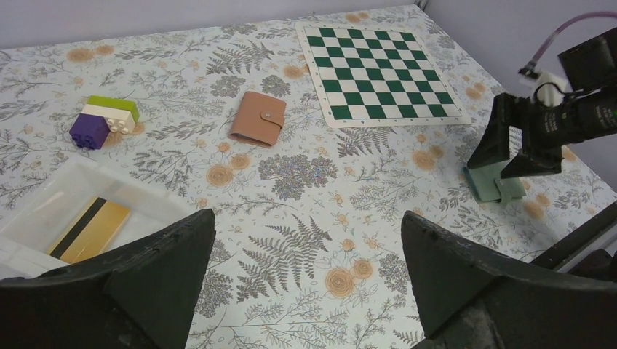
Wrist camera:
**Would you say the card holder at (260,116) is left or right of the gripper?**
left

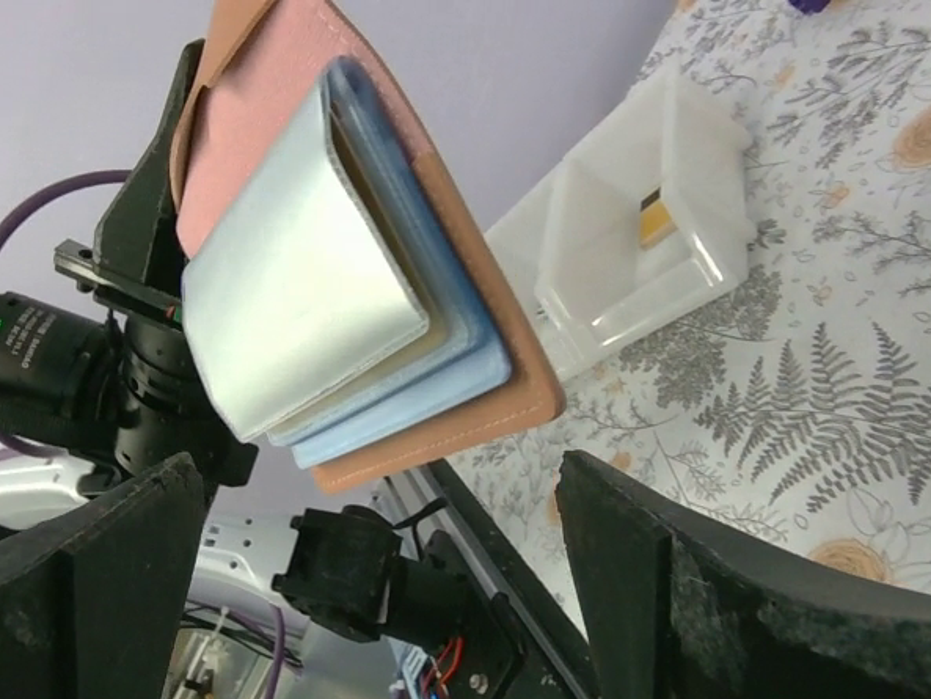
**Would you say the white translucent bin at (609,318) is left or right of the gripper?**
right

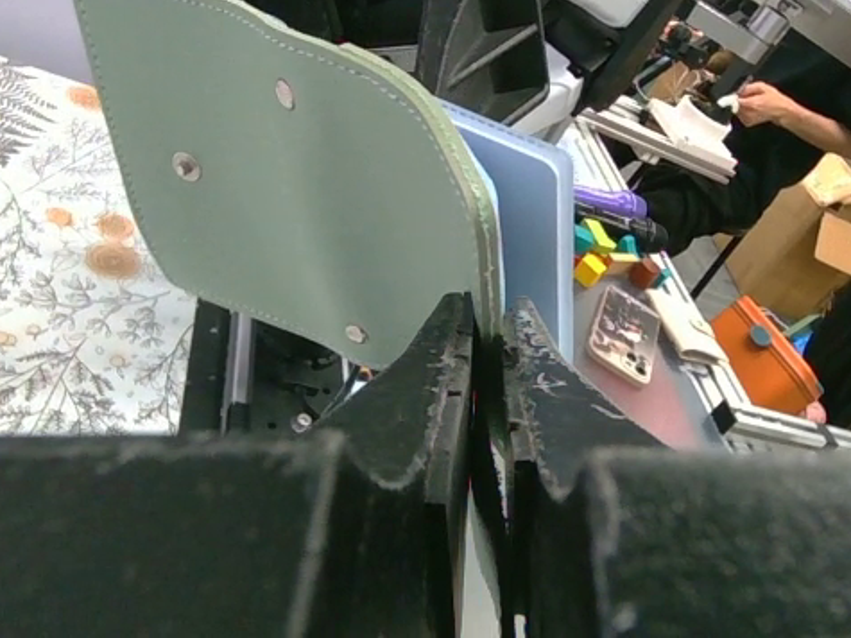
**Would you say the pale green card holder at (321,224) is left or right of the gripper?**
left

